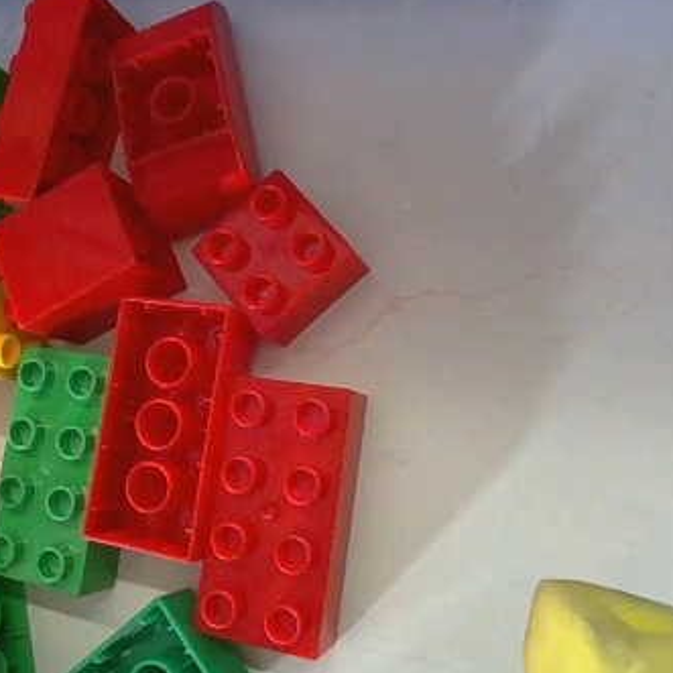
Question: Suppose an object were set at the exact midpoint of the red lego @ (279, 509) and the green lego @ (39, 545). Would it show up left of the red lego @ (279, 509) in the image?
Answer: Yes

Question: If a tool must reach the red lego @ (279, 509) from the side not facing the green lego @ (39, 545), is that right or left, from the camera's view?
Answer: Right

